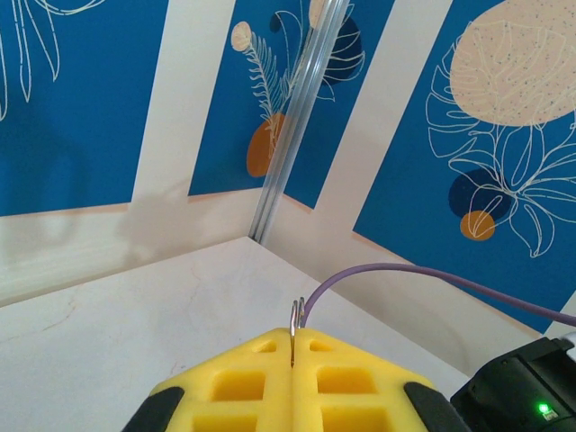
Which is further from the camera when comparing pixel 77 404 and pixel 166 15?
pixel 166 15

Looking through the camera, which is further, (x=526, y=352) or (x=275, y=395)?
(x=526, y=352)

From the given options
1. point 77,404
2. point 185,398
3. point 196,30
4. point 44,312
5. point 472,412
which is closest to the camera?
point 185,398

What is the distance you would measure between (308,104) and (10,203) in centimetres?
61.8

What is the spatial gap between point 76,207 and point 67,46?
0.220m

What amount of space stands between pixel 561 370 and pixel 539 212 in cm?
51.3

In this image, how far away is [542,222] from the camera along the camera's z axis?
25.08 inches

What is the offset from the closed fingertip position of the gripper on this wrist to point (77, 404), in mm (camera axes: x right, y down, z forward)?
(-237, 176, 297)

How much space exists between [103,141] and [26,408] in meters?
0.339

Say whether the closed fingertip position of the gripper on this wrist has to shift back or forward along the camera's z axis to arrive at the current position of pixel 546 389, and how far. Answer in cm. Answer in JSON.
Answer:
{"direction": "forward", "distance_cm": 12.2}

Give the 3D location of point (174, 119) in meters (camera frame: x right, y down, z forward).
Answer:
(-0.191, -0.161, 0.590)

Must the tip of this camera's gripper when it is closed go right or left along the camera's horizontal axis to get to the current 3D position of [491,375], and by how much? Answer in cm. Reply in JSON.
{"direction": "right", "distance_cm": 13.6}

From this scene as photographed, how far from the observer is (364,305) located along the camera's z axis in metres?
0.842

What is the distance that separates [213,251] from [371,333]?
37.7 centimetres

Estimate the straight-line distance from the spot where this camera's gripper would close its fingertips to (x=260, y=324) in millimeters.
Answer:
551

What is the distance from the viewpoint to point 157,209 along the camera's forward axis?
2.141ft

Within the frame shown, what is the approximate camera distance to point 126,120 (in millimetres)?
521

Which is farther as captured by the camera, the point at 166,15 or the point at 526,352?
the point at 166,15

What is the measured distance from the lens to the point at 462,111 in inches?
26.89

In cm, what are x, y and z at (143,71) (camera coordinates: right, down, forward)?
(-21.0, -20.8, 50.8)

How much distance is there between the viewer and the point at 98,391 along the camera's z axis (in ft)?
1.348

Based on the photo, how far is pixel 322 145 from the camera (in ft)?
2.789

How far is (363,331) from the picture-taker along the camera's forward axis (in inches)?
27.38

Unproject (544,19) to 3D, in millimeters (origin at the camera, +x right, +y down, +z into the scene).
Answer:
(438, -335, 600)

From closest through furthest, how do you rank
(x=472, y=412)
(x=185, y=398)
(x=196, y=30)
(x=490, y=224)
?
(x=185, y=398)
(x=472, y=412)
(x=196, y=30)
(x=490, y=224)

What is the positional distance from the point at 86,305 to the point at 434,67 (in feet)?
2.466

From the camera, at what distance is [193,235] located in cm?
77.0
